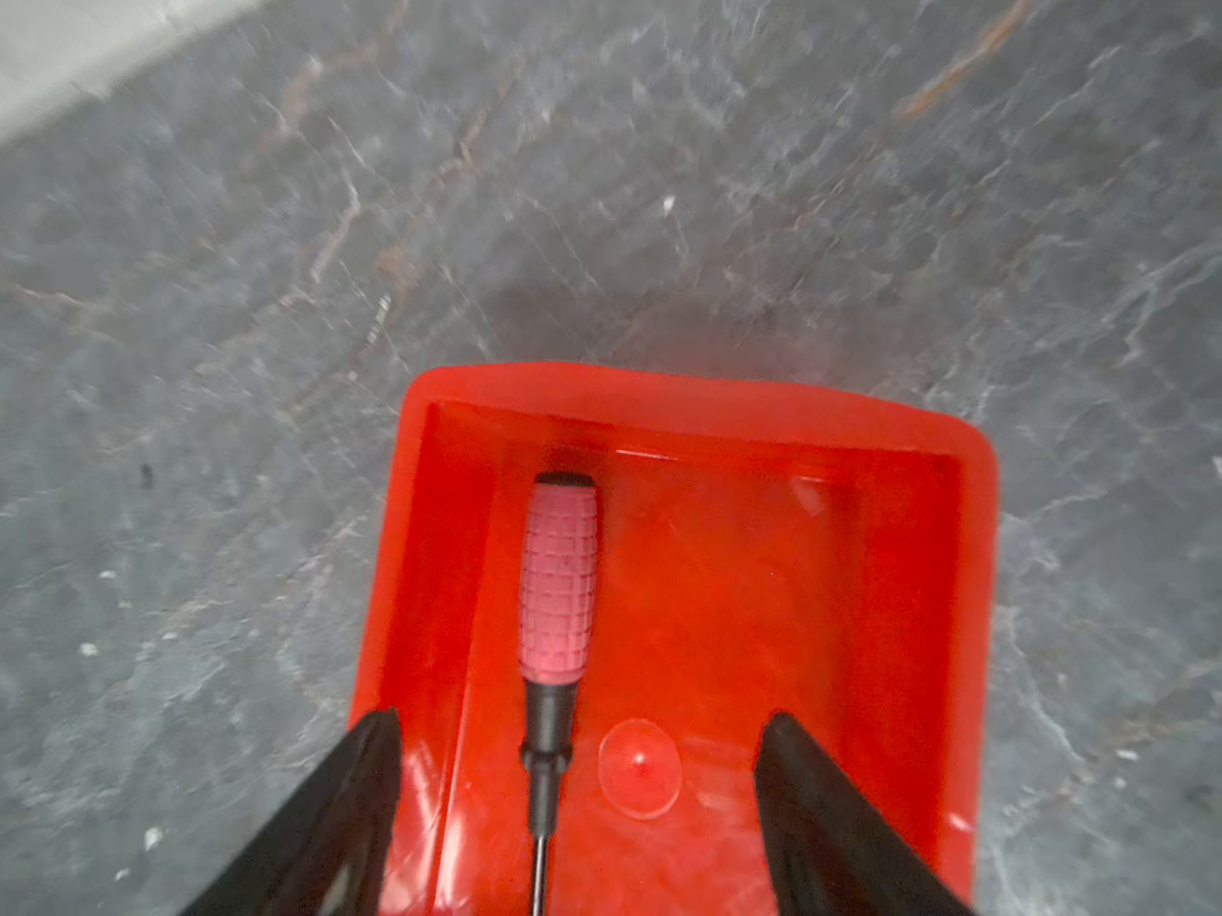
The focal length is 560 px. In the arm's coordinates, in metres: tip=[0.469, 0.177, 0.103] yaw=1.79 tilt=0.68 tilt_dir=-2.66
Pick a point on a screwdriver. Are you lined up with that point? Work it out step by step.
Screwdriver: at (558, 583)
Spot straight below the gripper: (639, 635)
Error right in the image ≈ -0.021 m
Error up in the image ≈ 0.016 m
Image right, in the arm's axes = (cos(yaw), sin(yaw)) = (cos(1.79), sin(1.79)) = (-0.217, 0.976)
Image up, in the arm's axes = (-sin(yaw), cos(yaw)) = (-0.976, -0.217)
Move = error right * image right + error up * image up = -0.021 * (-0.217, 0.976) + 0.016 * (-0.976, -0.217) = (-0.011, -0.024) m
Goal = tip + move = (0.469, 0.177) + (-0.011, -0.024) = (0.458, 0.153) m
Length of the move = sqrt((-0.011)^2 + (-0.024)^2) = 0.026 m
Lined up (within 0.02 m)? 0.026 >= 0.02, so no
